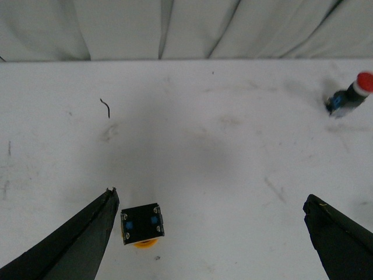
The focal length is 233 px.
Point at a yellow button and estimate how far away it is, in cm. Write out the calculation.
Pixel: (141, 224)
Edge pixels: (121, 231), (163, 222)
Apparent size = sqrt((163 - 121)^2 + (231 - 222)^2) = 43 px
True size: about 3.7 cm
Depth = focal length * true size / apparent size = 233 * 3.7 / 43 = 20.0 cm
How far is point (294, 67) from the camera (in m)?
0.43
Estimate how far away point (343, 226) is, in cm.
7.7
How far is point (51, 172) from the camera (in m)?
0.28
